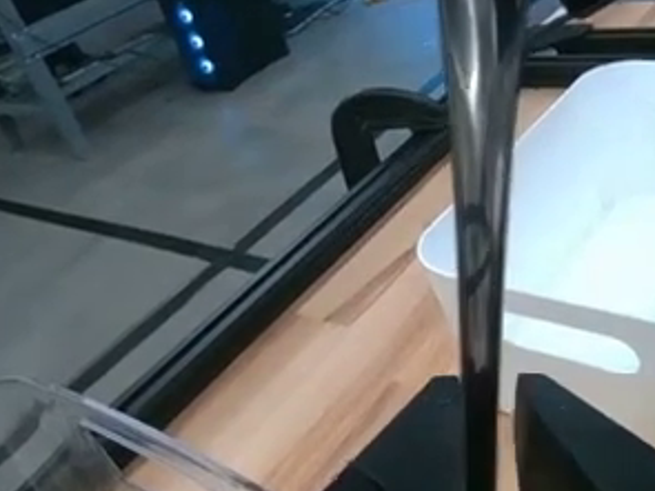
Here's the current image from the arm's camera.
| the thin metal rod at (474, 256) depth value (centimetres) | 9.7 |
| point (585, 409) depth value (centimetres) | 8.8 |
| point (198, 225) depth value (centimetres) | 249.8 |
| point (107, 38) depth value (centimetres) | 370.3 |
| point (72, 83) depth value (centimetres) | 344.5 |
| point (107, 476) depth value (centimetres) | 34.8 |
